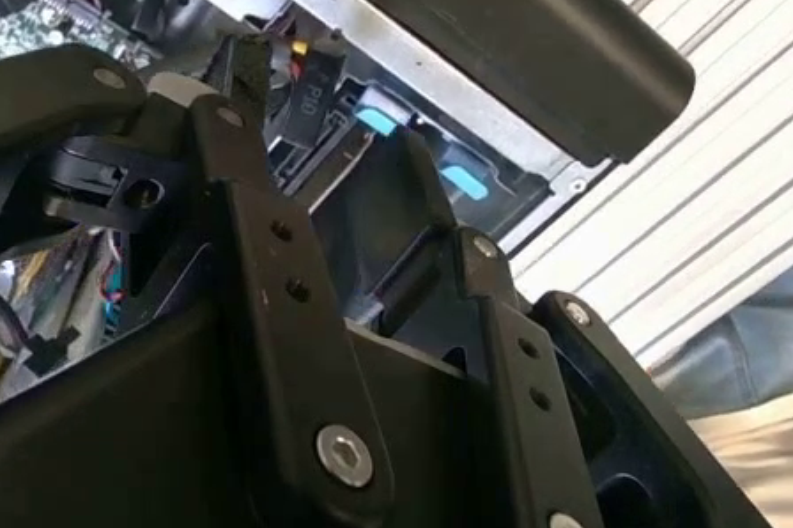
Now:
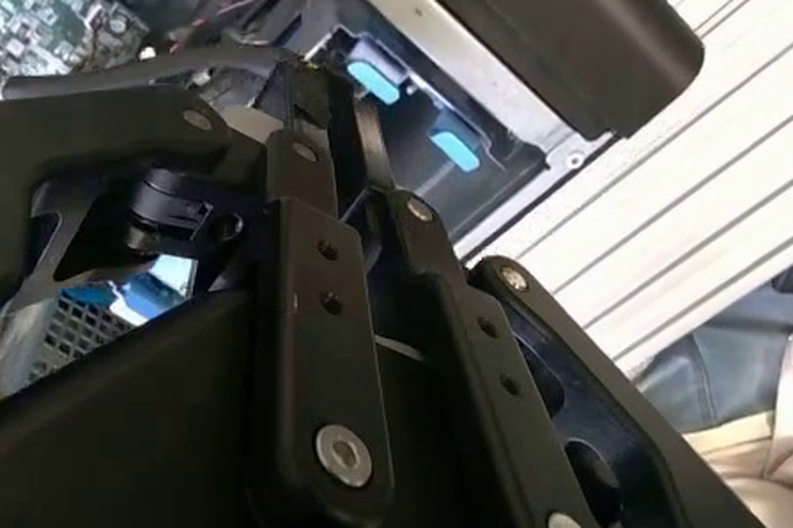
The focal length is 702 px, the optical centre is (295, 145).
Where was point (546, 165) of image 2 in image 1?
[550, 191]
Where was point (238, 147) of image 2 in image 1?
moved
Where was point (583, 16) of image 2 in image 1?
[574, 57]
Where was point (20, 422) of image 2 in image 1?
on the gripper
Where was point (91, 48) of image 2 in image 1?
hidden
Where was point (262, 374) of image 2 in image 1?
on the gripper
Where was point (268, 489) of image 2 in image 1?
on the gripper
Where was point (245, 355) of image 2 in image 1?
on the gripper
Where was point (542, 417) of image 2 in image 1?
on the gripper
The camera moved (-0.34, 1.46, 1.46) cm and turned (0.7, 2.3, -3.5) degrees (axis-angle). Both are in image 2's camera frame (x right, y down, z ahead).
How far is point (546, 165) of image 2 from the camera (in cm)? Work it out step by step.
Match in image 1: (550, 191)
Lens distortion: small
Corrected for the turn = (550, 191) rotated by (-0.7, -2.3, 3.5) degrees = (515, 213)
Disparity in y = 213 - 165 = 48 px
Pixels from centre = 213 - 145 = 68 px
Depth = (focal length × move down - pixels from centre × move ahead) / disparity = (702 × 1.46 - 68 × 1.46) / 48 = (1024.92 - 99.28) / 48 = 925.64 / 48 = 19.3 cm
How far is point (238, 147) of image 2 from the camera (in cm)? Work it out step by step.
Match in image 1: it moved, so can't triangulate
Depth ≈ 11.3 cm
